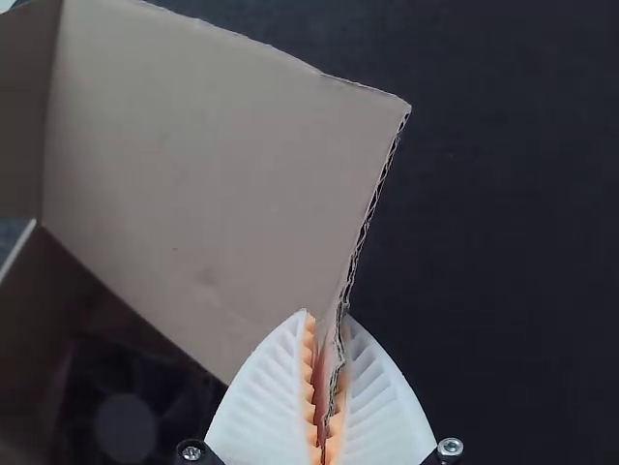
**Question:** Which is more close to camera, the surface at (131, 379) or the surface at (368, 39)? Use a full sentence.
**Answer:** The nearer to the camera, of the surface at (131, 379) and the surface at (368, 39), is the surface at (131, 379).

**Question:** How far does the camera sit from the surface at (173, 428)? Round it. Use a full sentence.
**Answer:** The distance from the camera to the surface at (173, 428) is 28 centimetres.

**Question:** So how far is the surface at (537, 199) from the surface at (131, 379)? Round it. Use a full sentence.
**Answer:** The surface at (537, 199) and the surface at (131, 379) are 27 centimetres apart.

